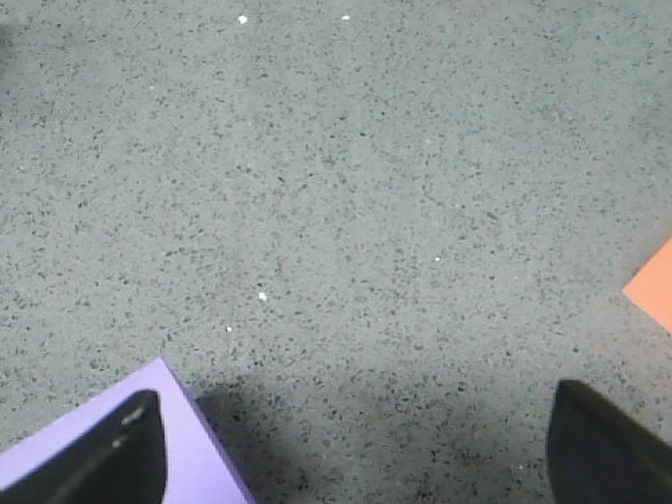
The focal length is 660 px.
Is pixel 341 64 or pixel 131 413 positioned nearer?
pixel 131 413

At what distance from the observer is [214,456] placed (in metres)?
0.213

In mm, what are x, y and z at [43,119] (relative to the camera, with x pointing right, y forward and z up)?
(-149, 343, 67)

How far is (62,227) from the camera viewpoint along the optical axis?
1.037 feet

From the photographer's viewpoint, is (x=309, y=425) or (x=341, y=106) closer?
(x=309, y=425)

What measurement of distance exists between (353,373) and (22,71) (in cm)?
23.9

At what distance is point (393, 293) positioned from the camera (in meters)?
0.303

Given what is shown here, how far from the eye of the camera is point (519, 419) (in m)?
0.279

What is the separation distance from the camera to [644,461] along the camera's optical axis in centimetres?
8.2

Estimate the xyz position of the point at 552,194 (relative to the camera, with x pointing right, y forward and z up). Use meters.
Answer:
(0.109, 0.327, 0.029)

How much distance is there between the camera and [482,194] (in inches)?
12.88

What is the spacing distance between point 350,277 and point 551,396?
4.04 inches

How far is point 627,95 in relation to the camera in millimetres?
355

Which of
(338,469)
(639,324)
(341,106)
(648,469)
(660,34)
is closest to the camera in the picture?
(648,469)

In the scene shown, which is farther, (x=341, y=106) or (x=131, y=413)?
(x=341, y=106)

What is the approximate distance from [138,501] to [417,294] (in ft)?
0.712

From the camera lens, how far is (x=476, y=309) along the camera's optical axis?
11.81 inches

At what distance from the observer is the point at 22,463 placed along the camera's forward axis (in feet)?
0.697

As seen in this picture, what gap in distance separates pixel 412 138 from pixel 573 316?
0.120 meters

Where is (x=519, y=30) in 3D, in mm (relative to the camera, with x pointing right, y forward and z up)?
(105, 375, 127)

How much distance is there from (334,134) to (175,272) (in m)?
0.107

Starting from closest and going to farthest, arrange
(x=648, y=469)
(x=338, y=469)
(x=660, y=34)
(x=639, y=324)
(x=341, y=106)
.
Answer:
(x=648, y=469) < (x=338, y=469) < (x=639, y=324) < (x=341, y=106) < (x=660, y=34)

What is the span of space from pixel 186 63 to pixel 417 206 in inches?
5.88
